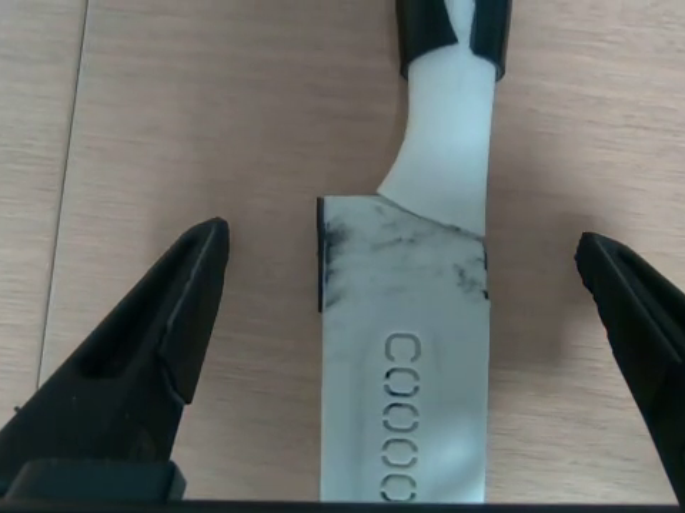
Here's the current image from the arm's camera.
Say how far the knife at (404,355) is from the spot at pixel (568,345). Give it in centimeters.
6.1 cm
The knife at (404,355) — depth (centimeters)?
12.9 cm
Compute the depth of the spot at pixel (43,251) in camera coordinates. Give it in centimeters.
15.2 cm
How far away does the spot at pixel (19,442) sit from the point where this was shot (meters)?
0.068 m
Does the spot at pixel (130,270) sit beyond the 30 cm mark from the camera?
no
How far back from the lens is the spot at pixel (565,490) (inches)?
5.8 in
